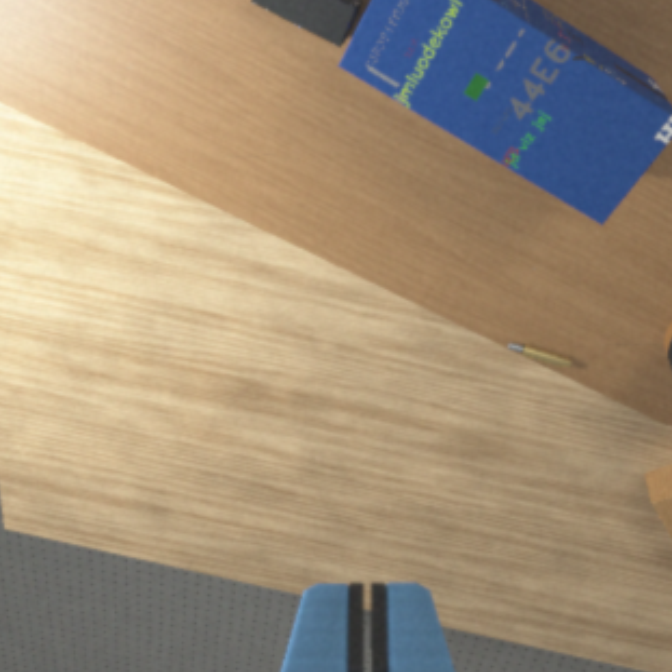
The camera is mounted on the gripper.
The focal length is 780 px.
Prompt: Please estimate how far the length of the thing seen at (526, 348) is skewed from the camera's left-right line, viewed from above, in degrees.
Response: 14 degrees.

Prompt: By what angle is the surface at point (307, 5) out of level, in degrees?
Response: 0 degrees.

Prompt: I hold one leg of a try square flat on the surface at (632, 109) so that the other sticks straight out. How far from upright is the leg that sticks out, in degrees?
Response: 1 degree.

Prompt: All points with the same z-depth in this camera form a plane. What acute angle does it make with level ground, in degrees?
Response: 32 degrees.

